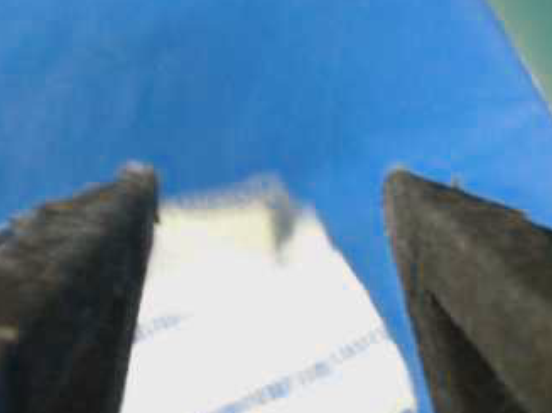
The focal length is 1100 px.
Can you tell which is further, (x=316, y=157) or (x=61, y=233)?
(x=316, y=157)

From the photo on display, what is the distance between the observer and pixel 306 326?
28.3cm

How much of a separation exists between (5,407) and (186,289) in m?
0.20

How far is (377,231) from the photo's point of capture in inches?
11.51

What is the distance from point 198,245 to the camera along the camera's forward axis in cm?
28.6

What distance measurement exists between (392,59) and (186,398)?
0.356 feet

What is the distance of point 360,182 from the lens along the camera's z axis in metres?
0.30

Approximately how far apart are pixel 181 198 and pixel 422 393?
8.0cm

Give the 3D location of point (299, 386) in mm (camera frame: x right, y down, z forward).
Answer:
(6, 45, 279)

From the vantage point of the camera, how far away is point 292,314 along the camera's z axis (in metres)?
0.28

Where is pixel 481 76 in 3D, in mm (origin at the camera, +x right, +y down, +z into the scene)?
(58, -37, 308)

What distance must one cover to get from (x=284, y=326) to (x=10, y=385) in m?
0.20

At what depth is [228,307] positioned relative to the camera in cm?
28.2

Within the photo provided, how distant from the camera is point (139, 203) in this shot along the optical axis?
0.445ft

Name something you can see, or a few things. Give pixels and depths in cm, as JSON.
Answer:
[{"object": "towel", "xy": [245, 364], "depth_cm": 27.9}]

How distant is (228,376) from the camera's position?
27.8 cm

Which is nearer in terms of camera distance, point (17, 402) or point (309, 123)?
point (17, 402)
